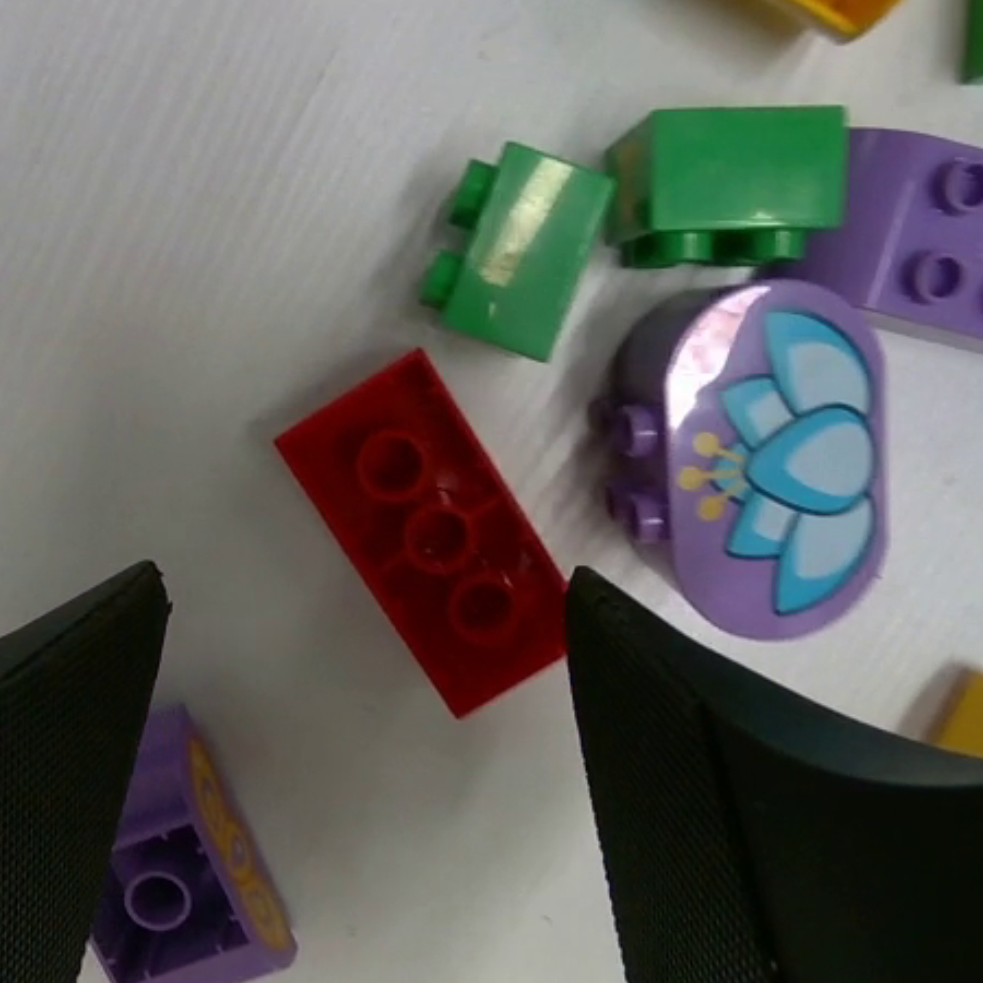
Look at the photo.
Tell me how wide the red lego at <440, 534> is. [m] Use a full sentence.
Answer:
The span of the red lego at <440, 534> from edge to edge is 0.031 m.
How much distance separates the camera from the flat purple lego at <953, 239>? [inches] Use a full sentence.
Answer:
From where the picture was taken, the flat purple lego at <953, 239> is about 5.9 in away.
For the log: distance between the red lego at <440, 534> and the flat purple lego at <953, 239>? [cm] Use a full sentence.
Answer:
The distance of the red lego at <440, 534> from the flat purple lego at <953, 239> is about 10.6 cm.
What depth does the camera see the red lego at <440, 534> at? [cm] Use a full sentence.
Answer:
The range from the camera to the red lego at <440, 534> is 15.8 cm.
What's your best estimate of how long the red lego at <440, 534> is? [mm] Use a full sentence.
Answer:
Measured along its longest side, the red lego at <440, 534> is about 63 mm.
